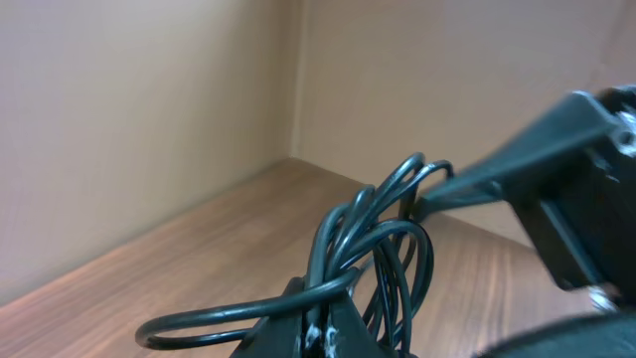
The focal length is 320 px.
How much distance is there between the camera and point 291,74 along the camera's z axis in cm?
89.9

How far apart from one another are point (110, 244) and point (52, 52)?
34.1 cm

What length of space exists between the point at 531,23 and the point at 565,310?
0.54 meters

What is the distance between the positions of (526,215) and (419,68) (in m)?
0.65

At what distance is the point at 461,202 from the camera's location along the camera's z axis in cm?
14.4

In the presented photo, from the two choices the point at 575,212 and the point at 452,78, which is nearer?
the point at 575,212

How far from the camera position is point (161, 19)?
0.55 m

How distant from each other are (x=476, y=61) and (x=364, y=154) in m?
0.36

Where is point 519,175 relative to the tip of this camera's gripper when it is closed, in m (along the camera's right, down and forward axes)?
(0.089, -0.036, 0.045)

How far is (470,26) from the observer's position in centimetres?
65.7

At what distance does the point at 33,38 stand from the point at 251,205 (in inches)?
19.03

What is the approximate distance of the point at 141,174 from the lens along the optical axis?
2.014 ft

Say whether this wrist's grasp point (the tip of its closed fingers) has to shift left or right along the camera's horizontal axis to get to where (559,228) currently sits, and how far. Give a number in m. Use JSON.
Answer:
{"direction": "right", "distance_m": 0.114}

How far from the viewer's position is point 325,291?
7.9 cm

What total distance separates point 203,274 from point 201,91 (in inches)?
14.40

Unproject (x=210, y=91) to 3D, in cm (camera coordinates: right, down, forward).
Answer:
(-23.1, -18.7, 68.5)

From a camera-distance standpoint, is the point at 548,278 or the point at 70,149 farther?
the point at 548,278

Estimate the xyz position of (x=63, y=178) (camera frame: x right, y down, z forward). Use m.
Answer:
(-0.400, -0.002, 0.498)

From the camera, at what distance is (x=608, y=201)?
0.13 meters

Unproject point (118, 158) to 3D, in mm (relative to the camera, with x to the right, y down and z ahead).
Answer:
(-353, -37, 564)

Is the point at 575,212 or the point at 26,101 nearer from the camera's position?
the point at 575,212

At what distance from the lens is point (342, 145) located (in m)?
0.93

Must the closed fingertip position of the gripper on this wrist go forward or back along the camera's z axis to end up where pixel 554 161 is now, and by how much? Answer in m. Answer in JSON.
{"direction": "forward", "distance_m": 0.039}

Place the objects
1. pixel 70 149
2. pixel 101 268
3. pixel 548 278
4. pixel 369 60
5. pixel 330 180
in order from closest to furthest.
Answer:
pixel 70 149, pixel 101 268, pixel 548 278, pixel 369 60, pixel 330 180

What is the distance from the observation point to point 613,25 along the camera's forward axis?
1.782 feet

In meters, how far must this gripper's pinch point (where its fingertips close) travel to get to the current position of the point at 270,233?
0.61

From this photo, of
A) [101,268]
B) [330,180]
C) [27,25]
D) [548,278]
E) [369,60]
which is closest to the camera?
[27,25]
